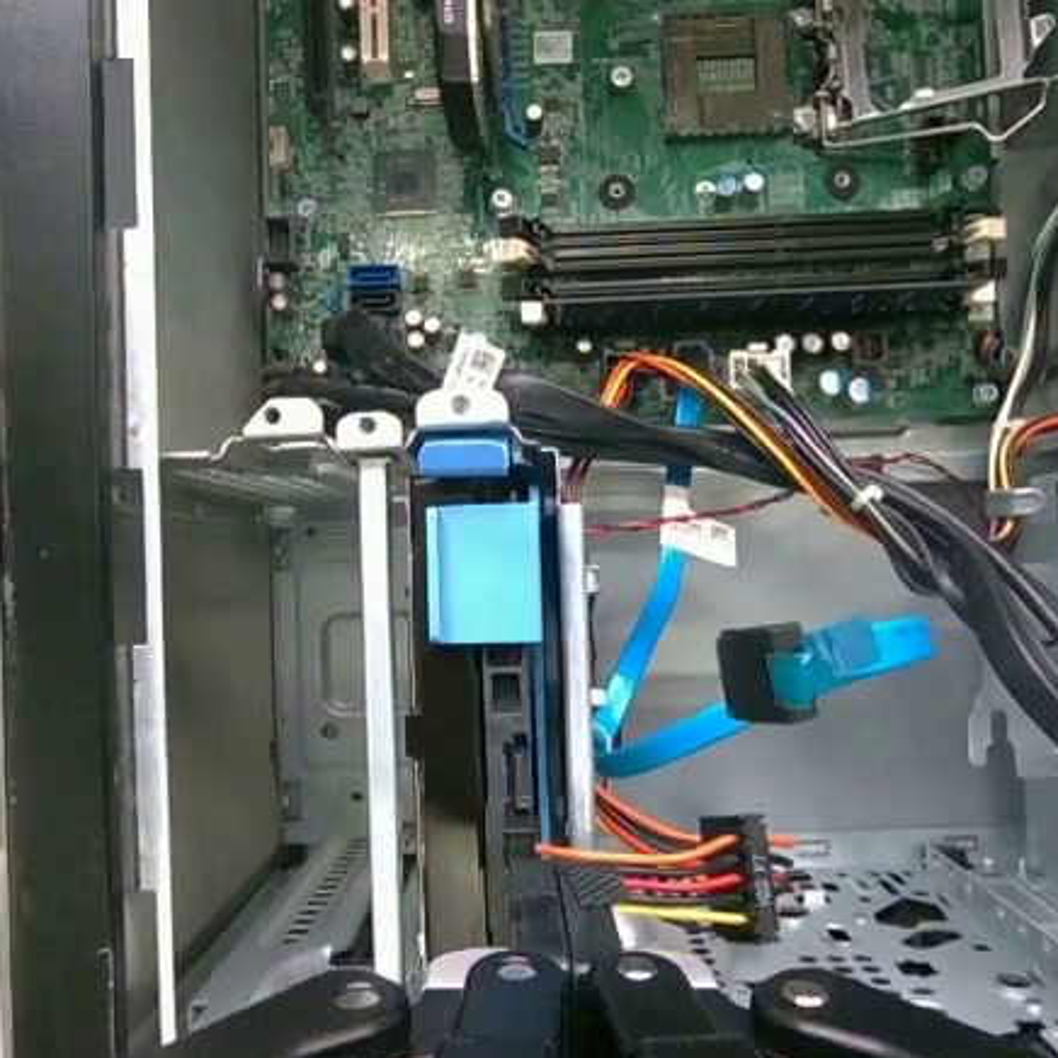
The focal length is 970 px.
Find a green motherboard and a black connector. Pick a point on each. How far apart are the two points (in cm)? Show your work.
Green motherboard: at (651, 61), depth ~ 32.3 cm
Black connector: at (753, 857), depth ~ 18.7 cm
Gap in the image plane ~ 22.3 cm
Depth gap = 32.3 - 18.7 = 13.6 cm
Straight-line distance = sqrt(gap in the image plane**2 + depth gap**2) = sqrt(22.3**2 + 13.6**2) = 26.1 cm
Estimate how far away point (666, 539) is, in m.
0.269
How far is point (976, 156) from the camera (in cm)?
31.5
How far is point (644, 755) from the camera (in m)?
0.229
